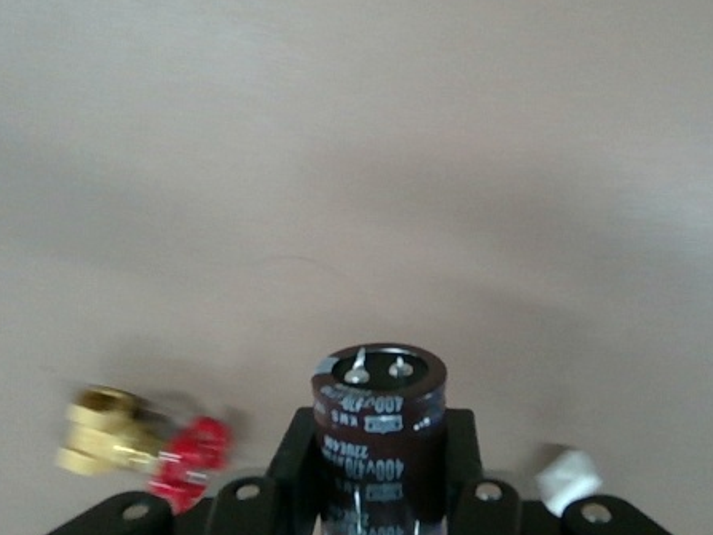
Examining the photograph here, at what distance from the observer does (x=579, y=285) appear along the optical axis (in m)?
0.305

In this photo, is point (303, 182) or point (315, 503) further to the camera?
point (303, 182)

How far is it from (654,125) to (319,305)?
18.8 cm

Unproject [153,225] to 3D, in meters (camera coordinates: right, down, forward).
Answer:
(-0.097, -0.020, 0.309)

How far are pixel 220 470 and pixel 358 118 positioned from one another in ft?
0.637

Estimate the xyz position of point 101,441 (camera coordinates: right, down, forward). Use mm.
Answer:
(-120, 82, 310)

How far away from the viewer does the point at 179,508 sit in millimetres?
296

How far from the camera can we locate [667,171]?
0.290 meters

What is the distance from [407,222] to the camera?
30.2 cm

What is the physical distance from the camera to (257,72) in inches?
11.39

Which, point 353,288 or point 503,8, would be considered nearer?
point 503,8

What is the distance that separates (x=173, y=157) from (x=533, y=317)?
19.3cm

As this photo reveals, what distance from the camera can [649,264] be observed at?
30.1 centimetres

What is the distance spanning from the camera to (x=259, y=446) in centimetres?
33.4

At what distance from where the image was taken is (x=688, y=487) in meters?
0.329

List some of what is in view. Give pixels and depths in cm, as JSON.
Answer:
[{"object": "capacitor", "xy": [377, 455], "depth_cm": 13.2}]

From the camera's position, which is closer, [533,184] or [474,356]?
[533,184]

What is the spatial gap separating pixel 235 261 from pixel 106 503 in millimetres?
197
